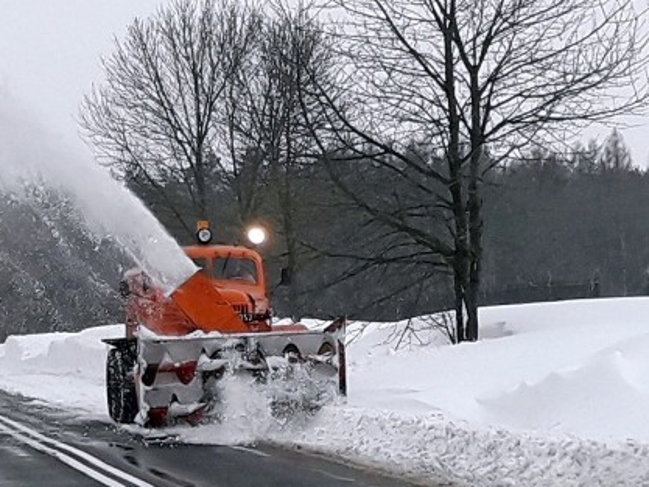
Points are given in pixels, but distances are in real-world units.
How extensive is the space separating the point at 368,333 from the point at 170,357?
1537 centimetres

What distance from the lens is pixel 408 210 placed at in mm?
24594

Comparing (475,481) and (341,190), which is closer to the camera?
(475,481)

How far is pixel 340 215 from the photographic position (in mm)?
26053

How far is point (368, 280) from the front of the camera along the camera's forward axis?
90.2 ft

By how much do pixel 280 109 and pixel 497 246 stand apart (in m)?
30.5

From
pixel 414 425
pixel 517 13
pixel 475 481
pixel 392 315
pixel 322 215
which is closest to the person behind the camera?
pixel 475 481

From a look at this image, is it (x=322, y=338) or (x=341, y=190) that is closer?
(x=322, y=338)

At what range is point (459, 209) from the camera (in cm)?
2429

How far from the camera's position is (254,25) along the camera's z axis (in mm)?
35322

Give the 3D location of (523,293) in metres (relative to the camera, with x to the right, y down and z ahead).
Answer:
(7.52, 1.87, 44.69)

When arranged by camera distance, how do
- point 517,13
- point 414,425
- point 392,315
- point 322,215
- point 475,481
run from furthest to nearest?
point 392,315
point 322,215
point 517,13
point 414,425
point 475,481

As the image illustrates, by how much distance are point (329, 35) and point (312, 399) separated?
10792mm

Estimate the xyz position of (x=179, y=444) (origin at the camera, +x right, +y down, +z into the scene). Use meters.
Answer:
(-1.87, 2.59, 14.67)

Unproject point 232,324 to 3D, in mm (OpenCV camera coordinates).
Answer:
(-1346, 1184, 16693)

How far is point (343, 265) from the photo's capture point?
27.4m

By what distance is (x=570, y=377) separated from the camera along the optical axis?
1467 cm

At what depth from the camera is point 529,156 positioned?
25.1 m

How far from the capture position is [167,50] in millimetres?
36118

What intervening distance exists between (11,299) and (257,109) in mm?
47700

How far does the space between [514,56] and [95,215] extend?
10209 mm

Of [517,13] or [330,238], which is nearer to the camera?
[517,13]

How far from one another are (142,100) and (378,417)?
23593 mm
